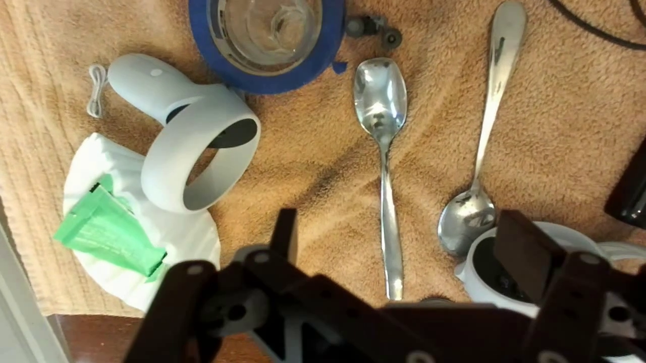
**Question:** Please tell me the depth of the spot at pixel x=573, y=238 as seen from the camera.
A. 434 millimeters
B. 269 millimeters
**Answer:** B.

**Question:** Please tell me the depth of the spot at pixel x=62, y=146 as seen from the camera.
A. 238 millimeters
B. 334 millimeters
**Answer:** B.

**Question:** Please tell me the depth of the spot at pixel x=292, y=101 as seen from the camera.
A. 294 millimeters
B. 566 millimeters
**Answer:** A.

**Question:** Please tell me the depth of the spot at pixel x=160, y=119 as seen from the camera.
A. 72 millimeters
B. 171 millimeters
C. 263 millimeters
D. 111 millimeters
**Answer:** C.

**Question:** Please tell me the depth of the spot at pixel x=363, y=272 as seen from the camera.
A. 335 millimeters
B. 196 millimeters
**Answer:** A.

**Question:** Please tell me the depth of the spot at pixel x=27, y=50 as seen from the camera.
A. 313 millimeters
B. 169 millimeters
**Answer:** A.

